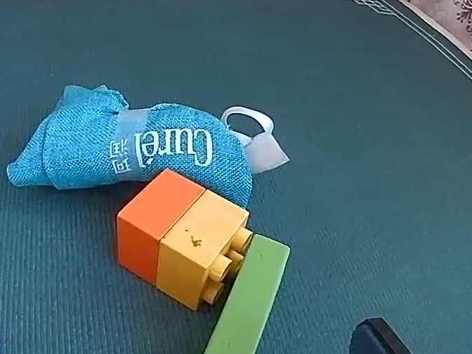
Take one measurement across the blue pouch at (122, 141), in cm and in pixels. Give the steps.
Actual span ≈ 8.9 cm
Edge pixels: (34, 133), (244, 153)
Span in pixels = √((244 - 34)² + (153 - 133)²) = 211 px
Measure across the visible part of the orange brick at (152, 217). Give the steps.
Actual span ≈ 4.2 cm
Edge pixels: (126, 267), (177, 173)
Span in pixels = √((177 - 126)² + (267 - 173)²) = 107 px
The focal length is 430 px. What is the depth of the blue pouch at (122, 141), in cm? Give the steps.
Depth = focal length · actual span / span in pixels = 430 · 8.9 / 211 = 18.1 cm
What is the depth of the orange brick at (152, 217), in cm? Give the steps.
Depth = focal length · actual span / span in pixels = 430 · 4.2 / 107 = 16.9 cm
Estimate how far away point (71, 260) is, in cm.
17.5
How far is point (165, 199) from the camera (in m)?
0.16
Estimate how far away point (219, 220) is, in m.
0.16
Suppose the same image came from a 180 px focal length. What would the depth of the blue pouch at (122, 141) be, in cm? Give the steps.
Depth = focal length · actual span / span in pixels = 180 · 8.9 / 211 = 7.6 cm
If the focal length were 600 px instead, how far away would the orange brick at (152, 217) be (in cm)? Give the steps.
Depth = focal length · actual span / span in pixels = 600 · 4.2 / 107 = 23.6 cm
